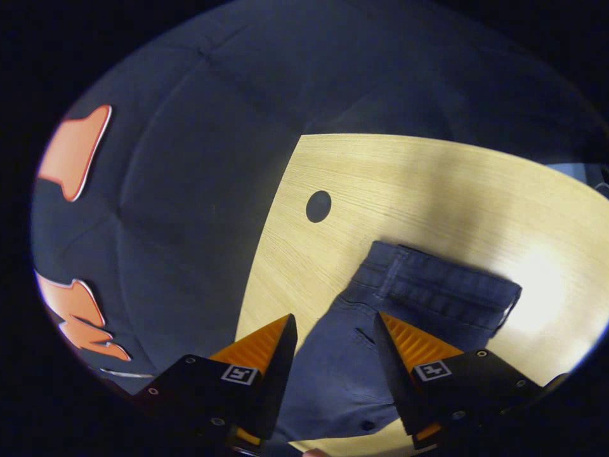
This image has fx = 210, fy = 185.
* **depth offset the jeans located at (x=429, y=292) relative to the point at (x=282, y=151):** -8.8 inches
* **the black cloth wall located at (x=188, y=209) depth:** 11.9 inches
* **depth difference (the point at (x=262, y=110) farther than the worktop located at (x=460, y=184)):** 5.7 inches
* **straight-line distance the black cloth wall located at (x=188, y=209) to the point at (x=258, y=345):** 11.3 inches
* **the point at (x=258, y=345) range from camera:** 4.0 inches
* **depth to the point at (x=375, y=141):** 10.4 inches
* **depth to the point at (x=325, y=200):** 12.3 inches
